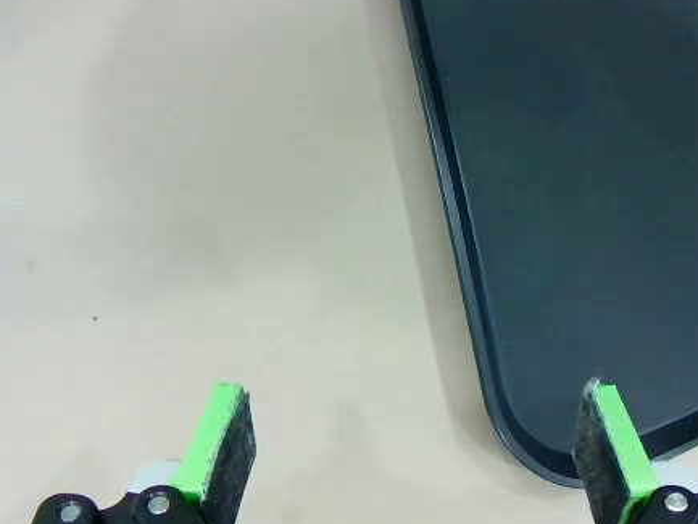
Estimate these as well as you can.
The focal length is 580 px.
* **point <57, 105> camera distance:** 233 millimetres
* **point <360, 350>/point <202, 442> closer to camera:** Point <202, 442>
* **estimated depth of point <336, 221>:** 246 millimetres
